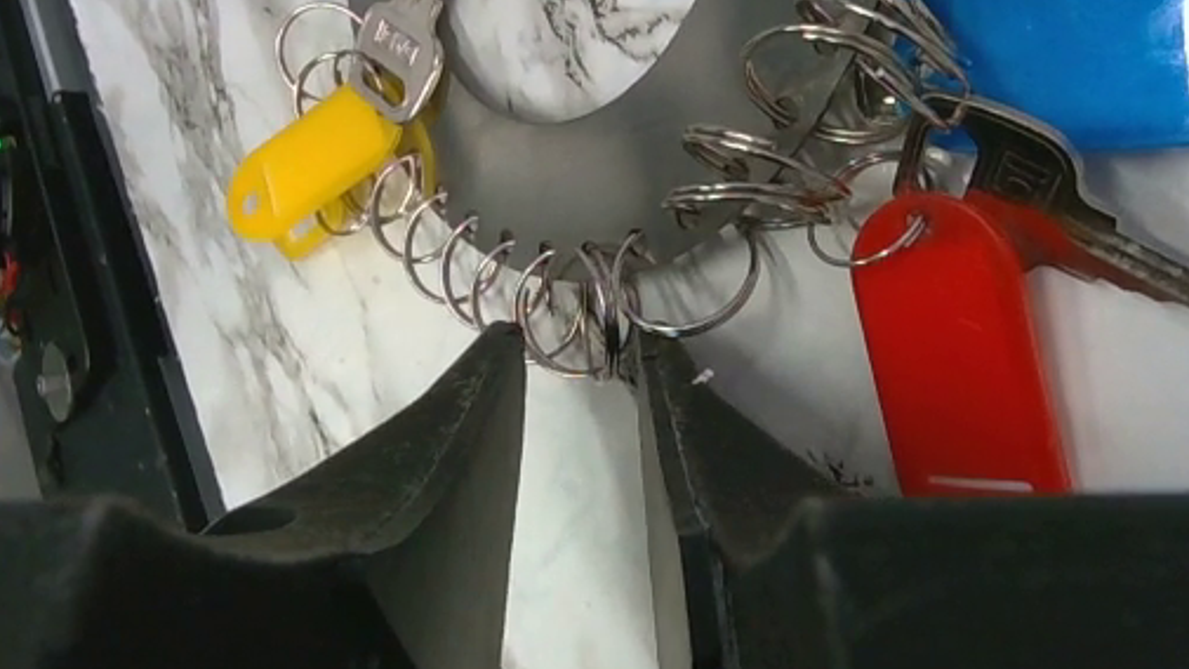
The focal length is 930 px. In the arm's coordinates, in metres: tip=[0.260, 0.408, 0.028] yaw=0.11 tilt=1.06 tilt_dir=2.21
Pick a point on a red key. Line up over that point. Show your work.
Red key: pixel (952, 359)
Going straight down, the gripper lands at: (609, 336)
Gap right in the picture ≈ 0.061 m
Gap up in the picture ≈ 0.003 m
Picture right, in the arm's axes = (cos(yaw), sin(yaw)) = (cos(0.11), sin(0.11)) = (0.994, 0.110)
Picture up, in the arm's axes = (-sin(yaw), cos(yaw)) = (-0.110, 0.994)
Move = gap right × picture right + gap up × picture up = 0.061 × (0.994, 0.110) + 0.003 × (-0.110, 0.994) = (0.060, 0.010) m
Goal = tip + move = (0.260, 0.408) + (0.060, 0.010) = (0.320, 0.418) m
Distance to move = √(0.060² + 0.010²) = 0.061 m
Lined up already (within 0.02 m)? 0.061 ≥ 0.02, so no
